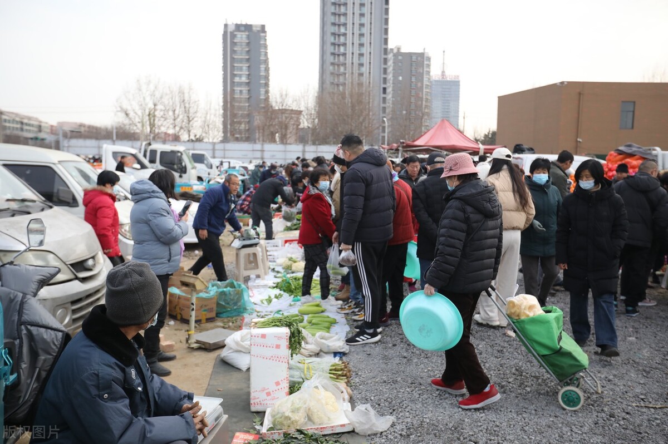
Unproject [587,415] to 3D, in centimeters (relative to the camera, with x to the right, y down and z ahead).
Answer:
(207, 159, 412)

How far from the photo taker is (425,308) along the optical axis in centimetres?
410

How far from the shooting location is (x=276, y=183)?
1201 cm

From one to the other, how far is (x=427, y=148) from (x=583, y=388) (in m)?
11.8

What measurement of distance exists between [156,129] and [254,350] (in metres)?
56.5

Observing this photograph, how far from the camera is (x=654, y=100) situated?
40.7 m

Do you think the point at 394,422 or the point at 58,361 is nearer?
the point at 58,361

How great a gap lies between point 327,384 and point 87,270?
2.90 metres

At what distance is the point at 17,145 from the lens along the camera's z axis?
317 inches

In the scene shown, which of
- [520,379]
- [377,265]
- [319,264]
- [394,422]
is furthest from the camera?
[319,264]

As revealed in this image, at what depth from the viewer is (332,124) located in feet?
209

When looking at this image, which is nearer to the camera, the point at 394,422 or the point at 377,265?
the point at 394,422

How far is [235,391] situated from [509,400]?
2479 millimetres

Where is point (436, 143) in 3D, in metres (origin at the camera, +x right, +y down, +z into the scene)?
(3.14, -2.42, 15.45)

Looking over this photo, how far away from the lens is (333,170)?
10.2 meters

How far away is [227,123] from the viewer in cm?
7331

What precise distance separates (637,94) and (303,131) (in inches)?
1584

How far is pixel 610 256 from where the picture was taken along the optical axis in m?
5.20

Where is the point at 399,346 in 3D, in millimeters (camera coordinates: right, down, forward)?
(749, 1424, 5750)

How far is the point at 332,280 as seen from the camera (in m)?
9.11

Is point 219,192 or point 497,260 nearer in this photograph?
point 497,260

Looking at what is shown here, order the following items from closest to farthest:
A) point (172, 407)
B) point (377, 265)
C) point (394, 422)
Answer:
point (172, 407) → point (394, 422) → point (377, 265)

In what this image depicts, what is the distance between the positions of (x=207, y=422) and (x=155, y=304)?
83cm
